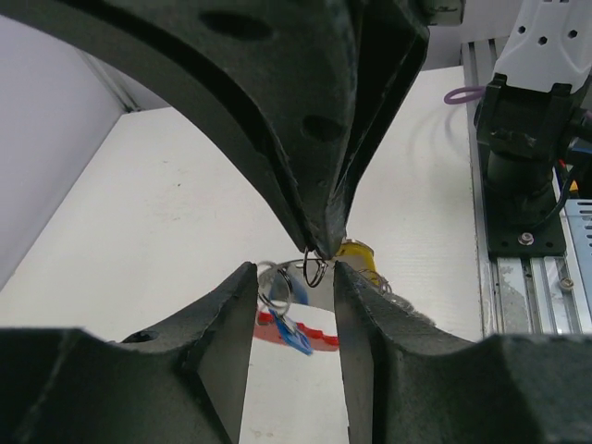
The spot at (x=110, y=265) is at a depth of 541 millimetres.
The offset in depth of the spot at (x=55, y=215) relative to the spot at (x=431, y=277) is 272 millimetres.
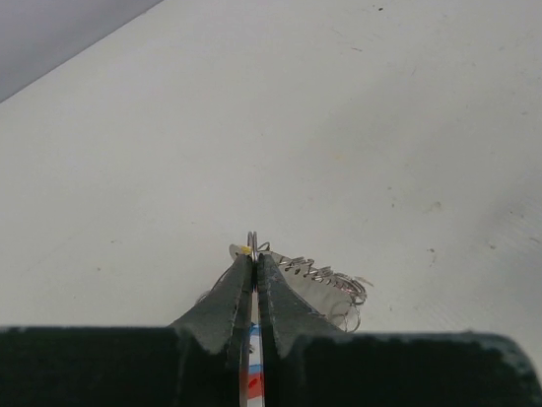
The spot at (x=353, y=189) is at a depth of 333 millimetres.
The offset in depth of the spot at (x=269, y=130) relative to the spot at (x=517, y=291) is 113 millimetres.
